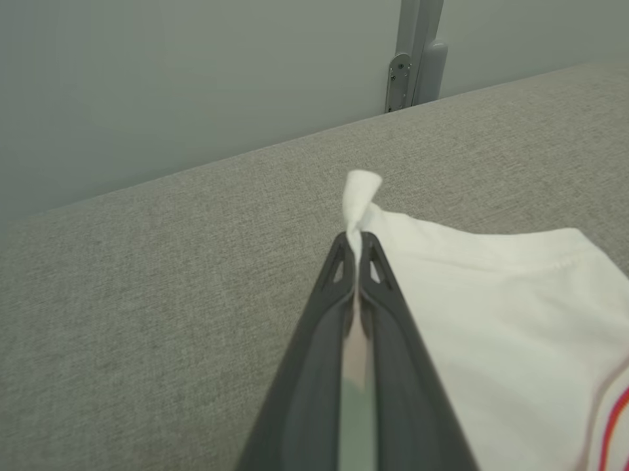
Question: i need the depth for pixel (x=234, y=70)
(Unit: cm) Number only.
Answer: 41.1

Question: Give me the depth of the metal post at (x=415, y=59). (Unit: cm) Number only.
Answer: 47.6

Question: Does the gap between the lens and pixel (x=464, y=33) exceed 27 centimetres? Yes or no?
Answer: yes

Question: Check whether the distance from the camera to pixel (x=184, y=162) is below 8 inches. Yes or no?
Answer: no

